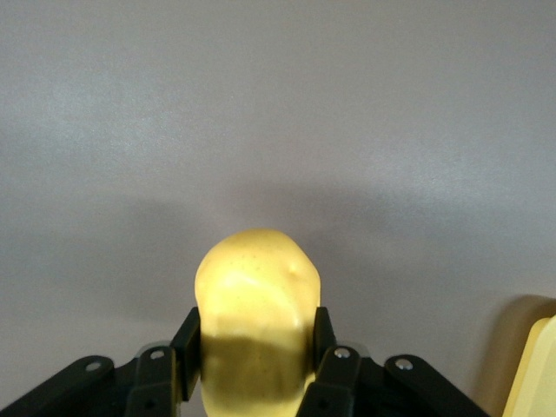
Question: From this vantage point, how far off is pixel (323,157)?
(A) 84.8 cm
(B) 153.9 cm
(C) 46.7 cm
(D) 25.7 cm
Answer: D

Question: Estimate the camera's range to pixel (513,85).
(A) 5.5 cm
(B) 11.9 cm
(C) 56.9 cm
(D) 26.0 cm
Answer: D

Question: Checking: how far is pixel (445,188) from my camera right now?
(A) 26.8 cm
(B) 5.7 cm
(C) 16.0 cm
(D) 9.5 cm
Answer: A

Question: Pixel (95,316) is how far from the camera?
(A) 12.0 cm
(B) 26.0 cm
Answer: B

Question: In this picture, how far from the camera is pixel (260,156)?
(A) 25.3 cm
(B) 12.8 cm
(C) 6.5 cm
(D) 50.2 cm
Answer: A

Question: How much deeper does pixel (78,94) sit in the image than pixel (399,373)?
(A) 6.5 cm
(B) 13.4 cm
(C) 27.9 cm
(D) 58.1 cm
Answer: B

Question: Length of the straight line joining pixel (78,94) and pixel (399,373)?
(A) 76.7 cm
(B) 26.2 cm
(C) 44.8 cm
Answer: B

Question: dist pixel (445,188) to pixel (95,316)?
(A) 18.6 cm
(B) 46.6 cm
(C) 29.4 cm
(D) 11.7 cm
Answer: C

